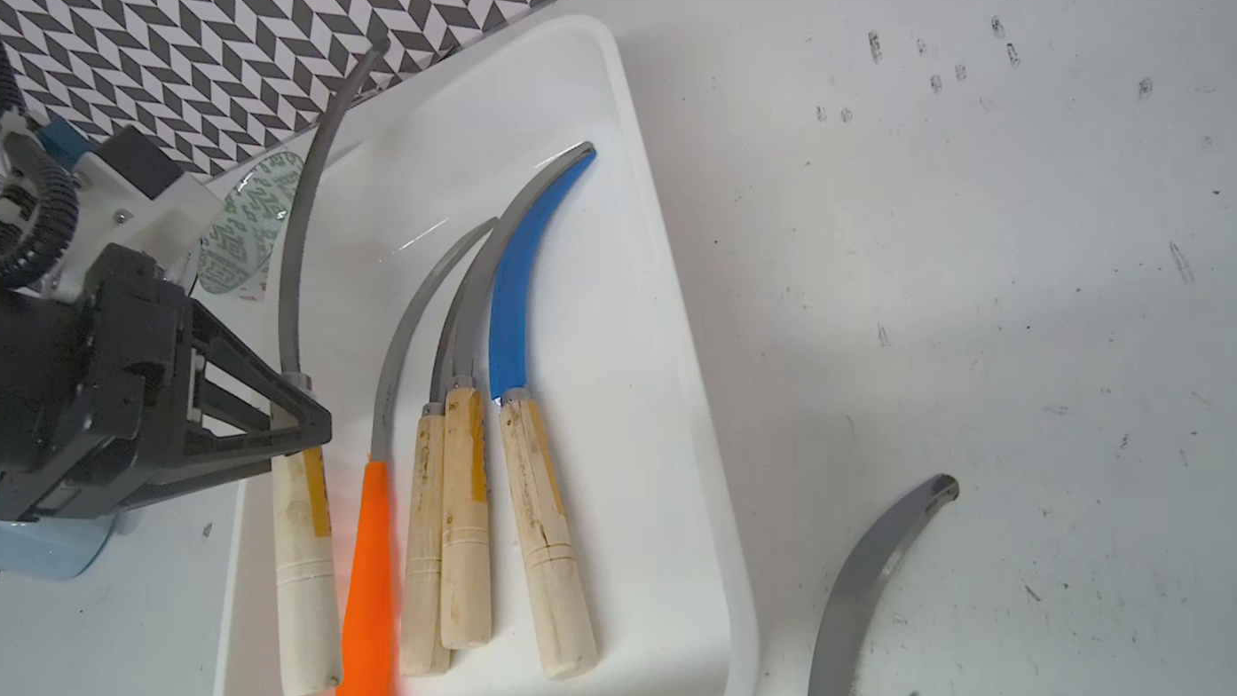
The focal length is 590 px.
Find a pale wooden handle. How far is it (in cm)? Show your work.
Pixel: (564, 634)
Edges: (511, 393), (574, 676)
Size in the image = √((574 − 511)² + (676 − 393)²) = 290 px
Physical size ≈ 13.1 cm
Depth = focal length × physical size / size in the image = 590 × 13.1 / 290 = 26.7 cm
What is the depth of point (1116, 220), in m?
0.225
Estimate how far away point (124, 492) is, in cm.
19.7
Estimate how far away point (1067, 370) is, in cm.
21.5
